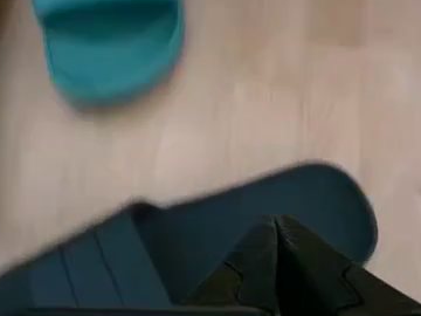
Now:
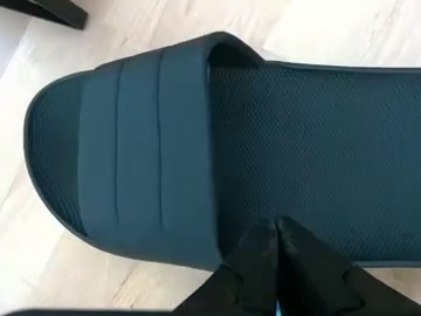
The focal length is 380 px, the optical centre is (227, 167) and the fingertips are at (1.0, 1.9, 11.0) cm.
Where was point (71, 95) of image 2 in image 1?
[21, 283]
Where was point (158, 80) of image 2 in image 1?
[100, 247]
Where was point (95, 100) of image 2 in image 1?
[44, 278]
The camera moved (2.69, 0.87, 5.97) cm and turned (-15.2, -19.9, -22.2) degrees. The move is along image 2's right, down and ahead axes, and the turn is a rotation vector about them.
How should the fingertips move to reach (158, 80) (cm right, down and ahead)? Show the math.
Match in image 1: (100, 247)
Lens distortion: small
Without the rotation = (100, 247) rotated by (15.2, 19.9, 22.2) degrees = (234, 119)
Disparity in x = 234 - 158 = 76 px
Pixels from centre = 234 - 227 = 7 px
Depth = (focal length × move right - pixels from centre × move ahead) / disparity = (380 × 2.69 - 7 × 5.97) / 76 = (1022.2 - 41.79) / 76 = 980.41 / 76 = 12.9 cm
Right of the camera = (x - centre x) × depth / focal length = (158 - 227) × 12.9 / 380 = -2.3 cm
Down from the camera = (y - centre y) × depth / focal length = (80 - 167) × 12.9 / 380 = -3.0 cm
Offset = (right, down, depth) - fingertips = (-2.3, -3.0, 12.9) - (1.0, 1.9, 11.0) = (-3.3, -4.9, 1.9) cm
Would closing now pinch that exact spot? no
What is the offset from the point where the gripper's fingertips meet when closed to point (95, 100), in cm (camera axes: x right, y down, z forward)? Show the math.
Match in image 1: (44, 278)
Lens distortion: small
Without the rotation = (44, 278) rotated by (15.2, 19.9, 22.2) degrees = (182, 126)
Disparity in x = 182 - 95 = 87 px
Pixels from centre = 182 - 227 = -45 px
Depth = (focal length × move right - pixels from centre × move ahead) / disparity = (380 × 2.69 - (-45) × 5.97) / 87 = (1022.2 - (-268.65)) / 87 = 1290.85 / 87 = 14.8 cm
Right of the camera = (x - centre x) × depth / focal length = (95 - 227) × 14.8 / 380 = -5.1 cm
Down from the camera = (y - centre y) × depth / focal length = (100 - 167) × 14.8 / 380 = -2.6 cm
Offset = (right, down, depth) - fingertips = (-5.1, -2.6, 14.8) - (1.0, 1.9, 11.0) = (-6.1, -4.5, 3.8) cm
Would closing now pinch that exact spot? no
